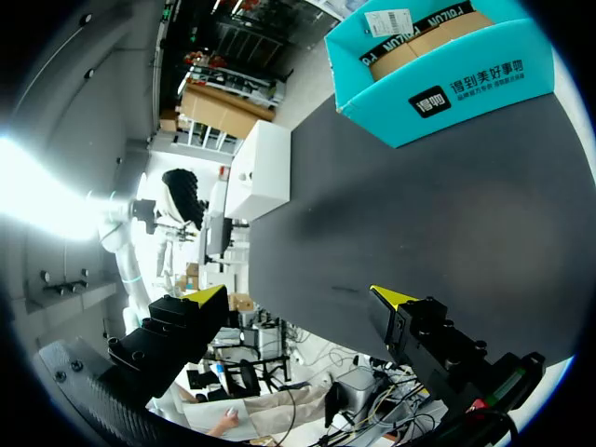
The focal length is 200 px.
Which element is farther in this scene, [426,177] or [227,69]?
[227,69]

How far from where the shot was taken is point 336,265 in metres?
0.442

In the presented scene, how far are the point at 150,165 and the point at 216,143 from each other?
1.892 metres

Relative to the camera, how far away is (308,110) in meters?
2.215

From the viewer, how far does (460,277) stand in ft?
0.684

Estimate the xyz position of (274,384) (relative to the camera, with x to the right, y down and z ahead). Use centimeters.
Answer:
(-30.5, 209.3, 183.6)

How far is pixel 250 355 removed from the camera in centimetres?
206.5

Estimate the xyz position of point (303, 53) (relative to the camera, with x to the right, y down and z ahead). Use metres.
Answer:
(0.087, -3.021, 2.666)

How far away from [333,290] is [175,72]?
5382 millimetres

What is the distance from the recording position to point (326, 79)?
1950mm

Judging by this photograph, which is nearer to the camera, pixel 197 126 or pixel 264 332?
pixel 264 332

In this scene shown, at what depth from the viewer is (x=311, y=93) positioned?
7.246 ft

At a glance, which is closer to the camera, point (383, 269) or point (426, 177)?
point (426, 177)

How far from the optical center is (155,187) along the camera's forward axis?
12.751 ft

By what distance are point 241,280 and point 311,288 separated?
344.4 centimetres

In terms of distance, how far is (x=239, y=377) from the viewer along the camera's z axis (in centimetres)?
215.0

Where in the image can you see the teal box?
[456, 84]

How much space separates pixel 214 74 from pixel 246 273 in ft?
11.658
